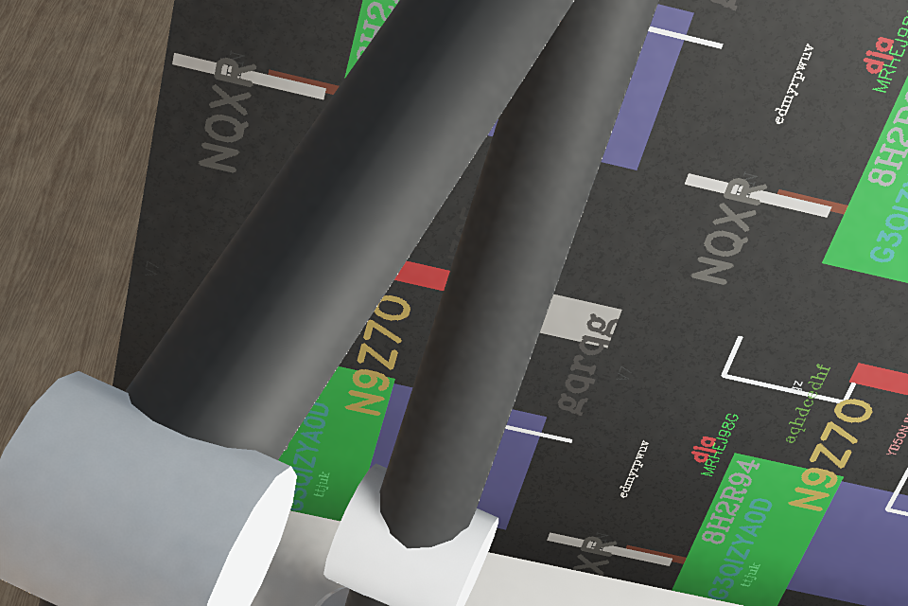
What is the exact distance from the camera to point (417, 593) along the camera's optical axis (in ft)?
3.23

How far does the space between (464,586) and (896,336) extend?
38.1cm

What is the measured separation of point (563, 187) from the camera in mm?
857

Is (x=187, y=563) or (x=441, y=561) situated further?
(x=441, y=561)

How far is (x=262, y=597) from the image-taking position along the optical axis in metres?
1.11

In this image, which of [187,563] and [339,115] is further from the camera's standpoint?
[339,115]

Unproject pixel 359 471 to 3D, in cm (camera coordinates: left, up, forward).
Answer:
(6.8, -12.2, 129.3)

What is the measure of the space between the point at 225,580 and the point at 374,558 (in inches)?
17.60

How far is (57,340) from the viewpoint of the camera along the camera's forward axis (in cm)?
255.3

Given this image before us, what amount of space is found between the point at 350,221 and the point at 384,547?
0.42m

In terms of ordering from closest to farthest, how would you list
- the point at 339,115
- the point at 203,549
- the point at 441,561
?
1. the point at 203,549
2. the point at 339,115
3. the point at 441,561

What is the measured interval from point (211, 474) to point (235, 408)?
0.090 feet

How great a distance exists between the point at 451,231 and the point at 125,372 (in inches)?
10.36

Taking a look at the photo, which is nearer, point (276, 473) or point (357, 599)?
point (276, 473)

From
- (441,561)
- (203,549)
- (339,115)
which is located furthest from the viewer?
(441,561)

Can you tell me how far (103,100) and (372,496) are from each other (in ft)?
7.15

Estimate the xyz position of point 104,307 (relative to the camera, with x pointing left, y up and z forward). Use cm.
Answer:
(51.7, -0.6, 263.4)

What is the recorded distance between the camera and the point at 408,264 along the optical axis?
1.18m

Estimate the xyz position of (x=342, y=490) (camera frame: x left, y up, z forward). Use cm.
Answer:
(8.2, -13.8, 130.6)

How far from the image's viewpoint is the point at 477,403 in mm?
927

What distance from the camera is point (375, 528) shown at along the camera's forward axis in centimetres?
98.6

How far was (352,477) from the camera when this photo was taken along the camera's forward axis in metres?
1.30

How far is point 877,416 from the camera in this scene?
1236mm
